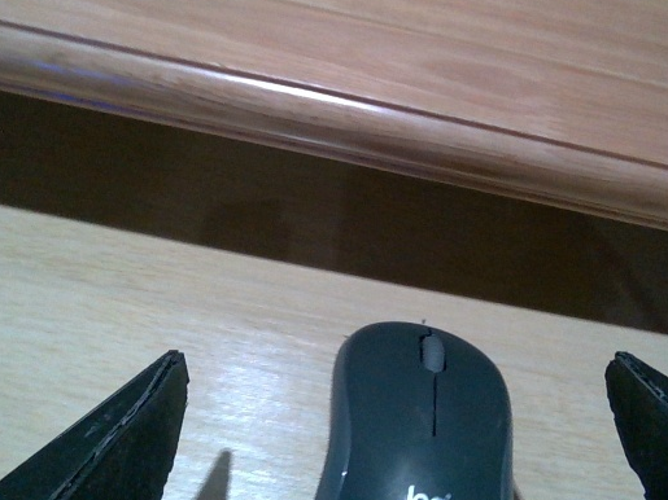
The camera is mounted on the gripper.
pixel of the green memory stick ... Not visible
mouse pixel ... column 407, row 456
